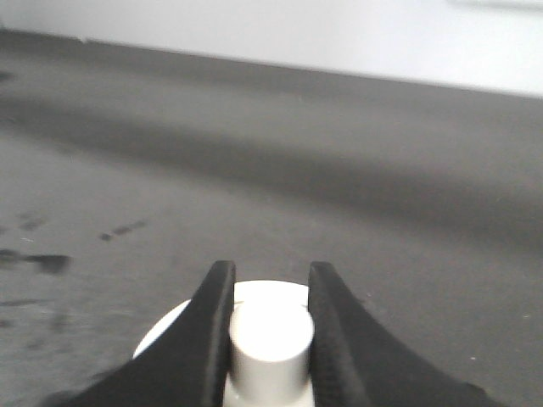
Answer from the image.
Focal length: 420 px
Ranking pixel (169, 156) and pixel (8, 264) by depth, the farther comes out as pixel (169, 156).
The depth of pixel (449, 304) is 291 mm.
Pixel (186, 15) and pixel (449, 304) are 699 mm apart.
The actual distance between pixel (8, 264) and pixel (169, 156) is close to 195 mm.
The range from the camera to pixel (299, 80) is 691 mm.
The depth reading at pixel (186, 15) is 785 mm.
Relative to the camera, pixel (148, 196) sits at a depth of 400 mm.
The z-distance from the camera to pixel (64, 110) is 574 mm.
